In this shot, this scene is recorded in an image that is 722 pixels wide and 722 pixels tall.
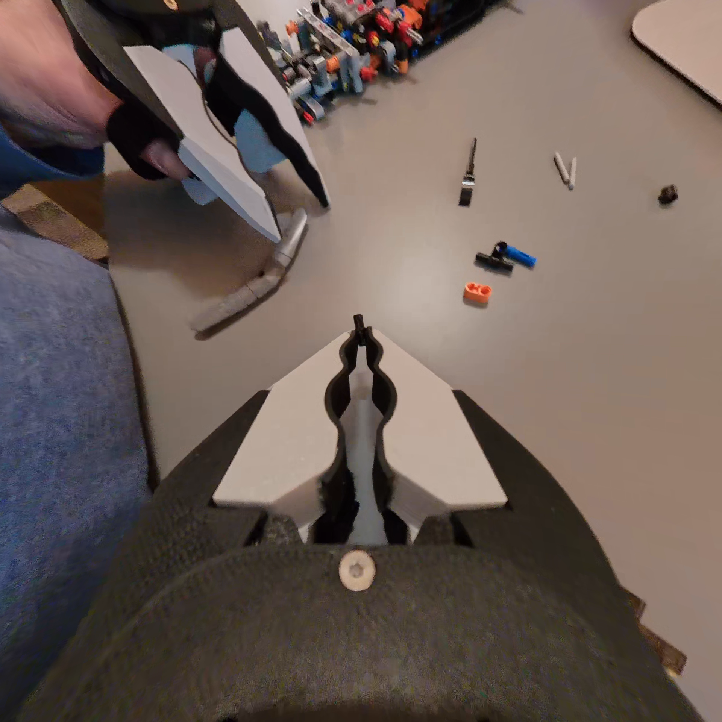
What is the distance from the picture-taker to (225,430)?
8.0cm

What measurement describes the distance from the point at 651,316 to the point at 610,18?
26.7 cm

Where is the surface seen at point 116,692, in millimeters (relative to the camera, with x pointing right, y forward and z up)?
(-31, 38, -41)

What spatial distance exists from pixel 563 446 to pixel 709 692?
10.2 centimetres

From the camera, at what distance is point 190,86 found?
0.157 meters

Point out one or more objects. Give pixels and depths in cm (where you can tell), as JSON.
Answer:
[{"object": "small black pin", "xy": [358, 323]}, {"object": "built model", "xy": [351, 58], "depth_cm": 23.3}, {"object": "black connector", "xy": [493, 261], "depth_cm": 18.8}, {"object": "beam", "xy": [254, 289], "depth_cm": 20.3}]

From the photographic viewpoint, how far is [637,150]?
0.206m

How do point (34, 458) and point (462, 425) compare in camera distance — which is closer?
point (462, 425)

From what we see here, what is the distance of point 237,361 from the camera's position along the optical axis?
7.70 inches

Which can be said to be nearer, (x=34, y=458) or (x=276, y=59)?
(x=34, y=458)

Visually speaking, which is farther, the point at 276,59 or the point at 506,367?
the point at 276,59

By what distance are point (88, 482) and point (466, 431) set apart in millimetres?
171

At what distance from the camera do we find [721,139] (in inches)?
7.86

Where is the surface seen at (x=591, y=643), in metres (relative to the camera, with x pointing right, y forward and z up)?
(0.032, 0.042, -0.039)

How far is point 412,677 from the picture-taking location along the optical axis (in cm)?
3.9

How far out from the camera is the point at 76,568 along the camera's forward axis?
0.130 metres

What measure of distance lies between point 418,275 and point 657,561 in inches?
7.34

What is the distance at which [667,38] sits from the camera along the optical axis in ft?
0.747
